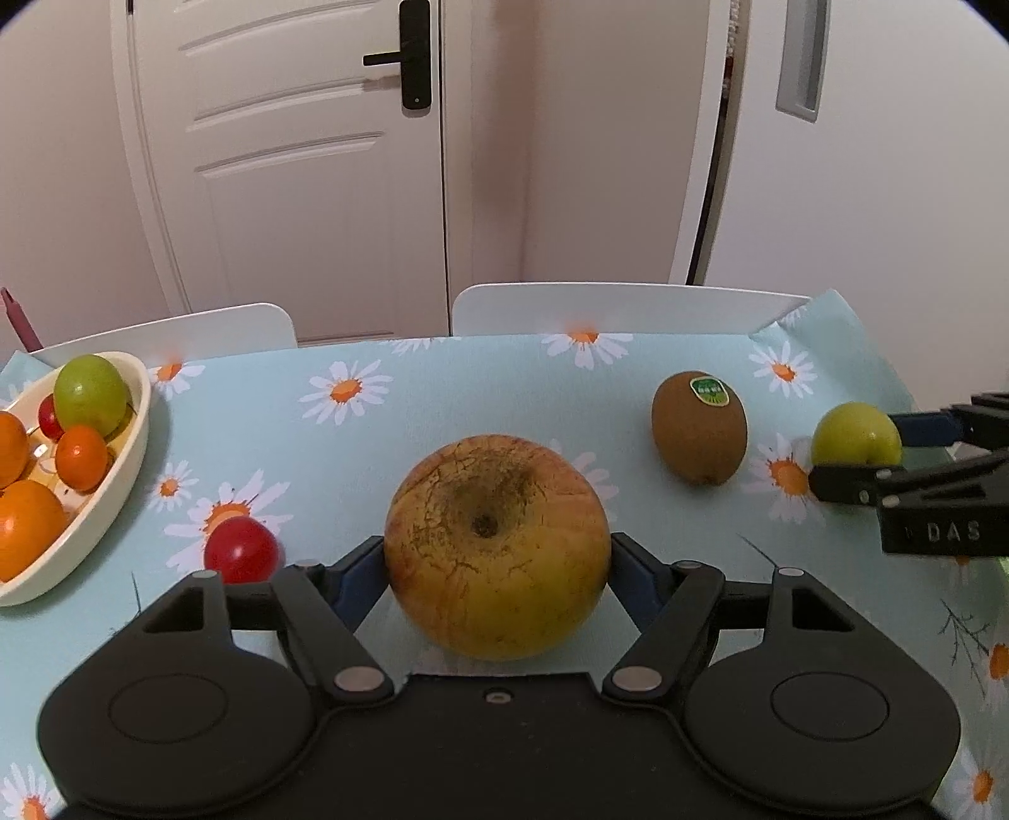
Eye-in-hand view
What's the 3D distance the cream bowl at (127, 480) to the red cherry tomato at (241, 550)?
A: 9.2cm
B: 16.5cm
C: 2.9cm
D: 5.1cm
A
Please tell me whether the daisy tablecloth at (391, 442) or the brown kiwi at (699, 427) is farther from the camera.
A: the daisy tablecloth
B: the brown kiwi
A
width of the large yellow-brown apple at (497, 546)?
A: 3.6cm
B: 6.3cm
B
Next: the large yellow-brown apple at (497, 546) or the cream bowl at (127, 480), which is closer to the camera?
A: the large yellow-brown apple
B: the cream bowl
A
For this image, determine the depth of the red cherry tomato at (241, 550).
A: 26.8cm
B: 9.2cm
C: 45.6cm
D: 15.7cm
D
